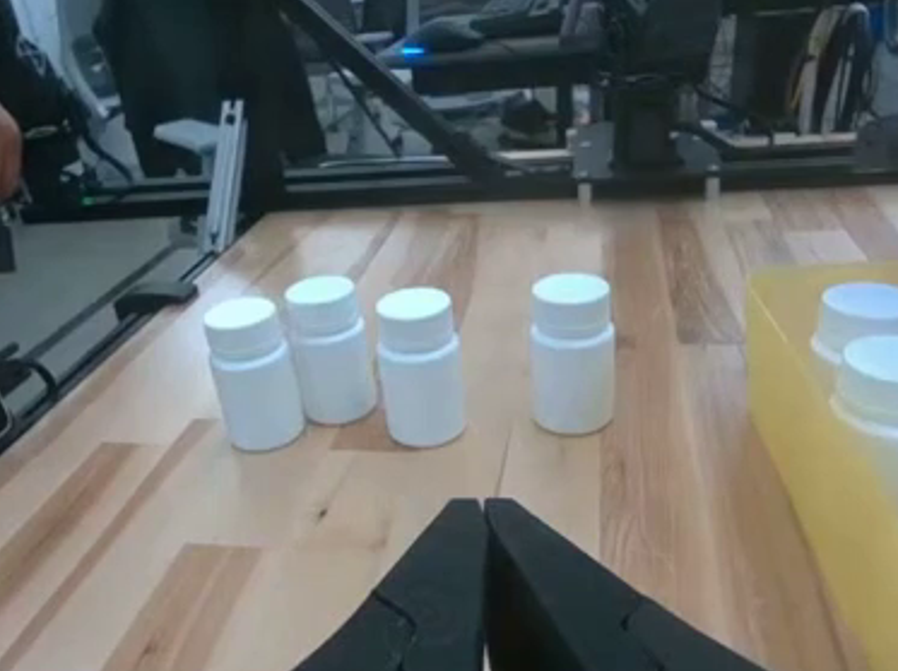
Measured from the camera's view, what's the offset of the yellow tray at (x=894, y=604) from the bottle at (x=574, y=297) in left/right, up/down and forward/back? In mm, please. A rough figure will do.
63 mm right, 104 mm down, 134 mm back
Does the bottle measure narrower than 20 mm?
no
